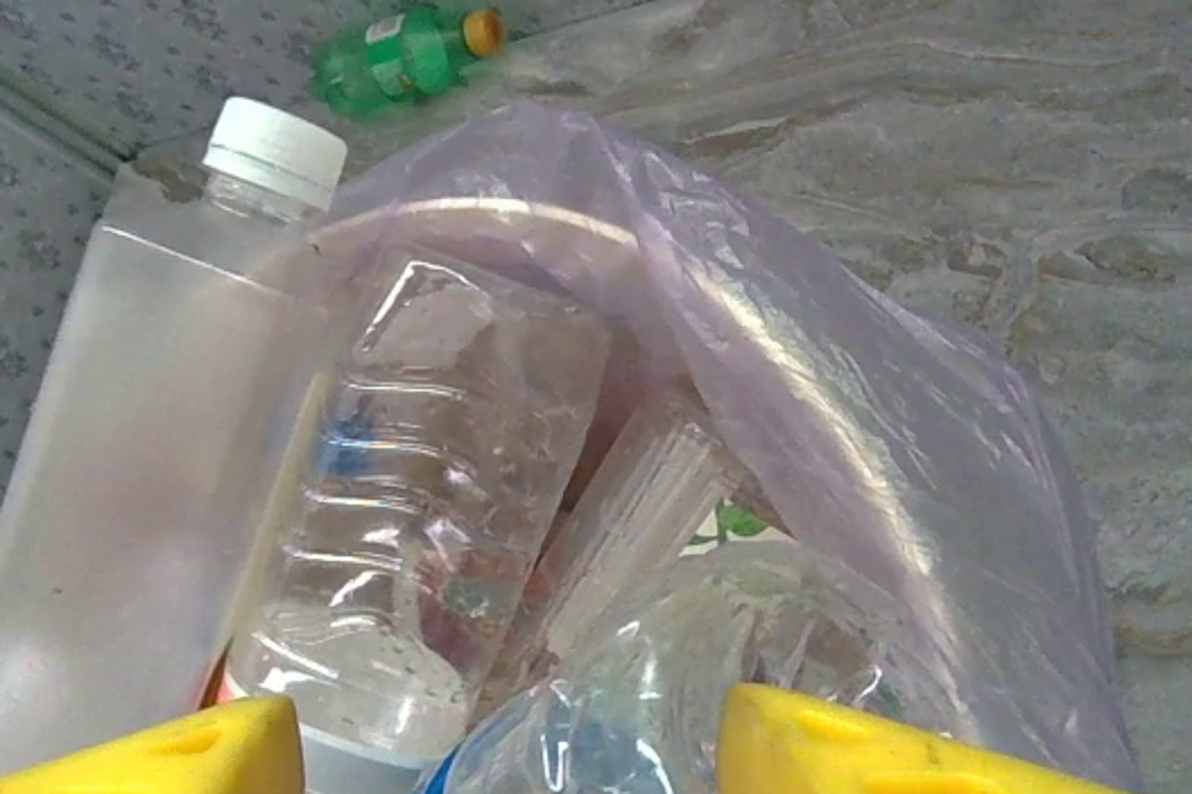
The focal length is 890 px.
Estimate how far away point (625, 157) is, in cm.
17.2
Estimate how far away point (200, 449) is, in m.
0.191
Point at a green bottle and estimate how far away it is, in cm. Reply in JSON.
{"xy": [410, 57], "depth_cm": 64.1}
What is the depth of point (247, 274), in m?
0.186
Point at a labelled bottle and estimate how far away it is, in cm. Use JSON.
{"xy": [98, 625], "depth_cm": 19.5}
